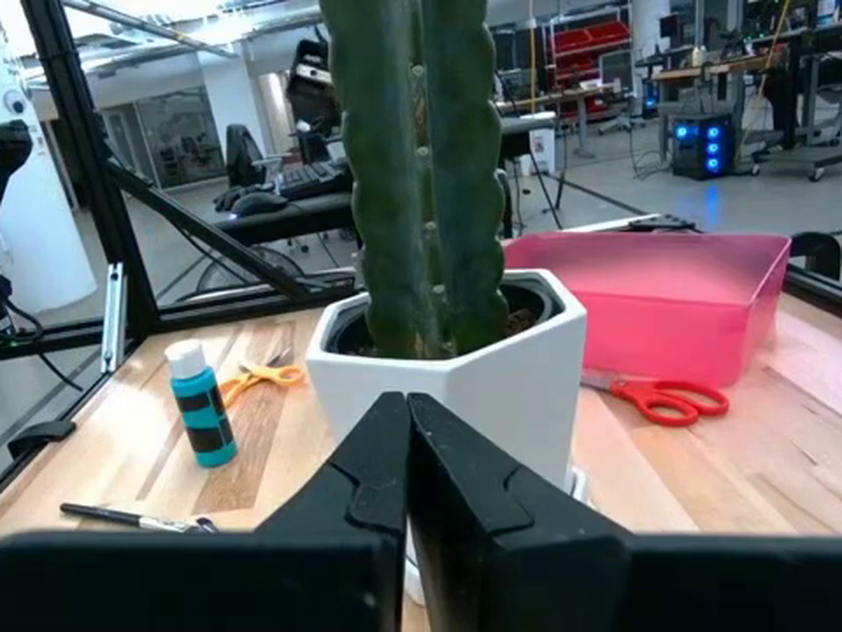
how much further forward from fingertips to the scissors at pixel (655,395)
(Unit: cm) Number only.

28

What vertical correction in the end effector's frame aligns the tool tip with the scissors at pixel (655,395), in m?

down 0.15

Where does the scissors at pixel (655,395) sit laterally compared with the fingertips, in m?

right 0.21

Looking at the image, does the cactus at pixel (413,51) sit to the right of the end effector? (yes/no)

yes

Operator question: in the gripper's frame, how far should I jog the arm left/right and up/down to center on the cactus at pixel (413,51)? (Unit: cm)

right 1; up 8

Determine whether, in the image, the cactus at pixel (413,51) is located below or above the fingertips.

above

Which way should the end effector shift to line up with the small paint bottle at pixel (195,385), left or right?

left

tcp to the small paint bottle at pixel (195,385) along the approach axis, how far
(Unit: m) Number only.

0.29

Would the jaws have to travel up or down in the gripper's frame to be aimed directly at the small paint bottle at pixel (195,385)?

down

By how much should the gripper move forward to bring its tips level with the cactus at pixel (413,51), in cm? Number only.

15

